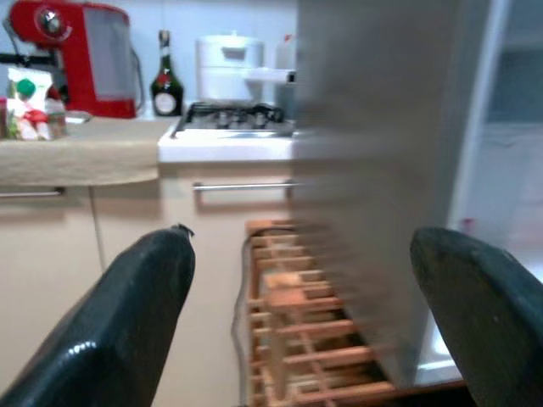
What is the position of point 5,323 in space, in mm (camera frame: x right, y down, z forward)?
(-532, 232, 671)

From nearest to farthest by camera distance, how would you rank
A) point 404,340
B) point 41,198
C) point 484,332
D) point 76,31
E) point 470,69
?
point 484,332
point 470,69
point 404,340
point 41,198
point 76,31

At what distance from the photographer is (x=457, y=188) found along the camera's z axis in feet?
0.846

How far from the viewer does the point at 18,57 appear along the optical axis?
879 millimetres

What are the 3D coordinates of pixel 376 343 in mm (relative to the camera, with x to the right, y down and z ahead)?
(106, 149, 369)

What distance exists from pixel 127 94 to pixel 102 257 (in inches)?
18.77

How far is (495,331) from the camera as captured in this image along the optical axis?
0.066 metres

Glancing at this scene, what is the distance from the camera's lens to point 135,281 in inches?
2.62

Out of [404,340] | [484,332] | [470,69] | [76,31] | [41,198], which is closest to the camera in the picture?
[484,332]

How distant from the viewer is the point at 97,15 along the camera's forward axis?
82.4 centimetres

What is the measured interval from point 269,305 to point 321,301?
6.8 centimetres

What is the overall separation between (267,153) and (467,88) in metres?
0.442

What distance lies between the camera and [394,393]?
338mm

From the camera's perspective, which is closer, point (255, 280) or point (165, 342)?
point (165, 342)

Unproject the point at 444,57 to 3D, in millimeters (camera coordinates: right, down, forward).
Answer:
(120, -106, 247)

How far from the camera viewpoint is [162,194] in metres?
0.644

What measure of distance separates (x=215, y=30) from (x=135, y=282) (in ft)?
3.708

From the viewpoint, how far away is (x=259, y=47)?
0.878 metres

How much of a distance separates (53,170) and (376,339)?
0.559 meters

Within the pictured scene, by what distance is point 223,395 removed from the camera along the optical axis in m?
0.844

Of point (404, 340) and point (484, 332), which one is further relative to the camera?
point (404, 340)

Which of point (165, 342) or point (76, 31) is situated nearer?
point (165, 342)

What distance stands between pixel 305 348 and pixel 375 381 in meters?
0.081
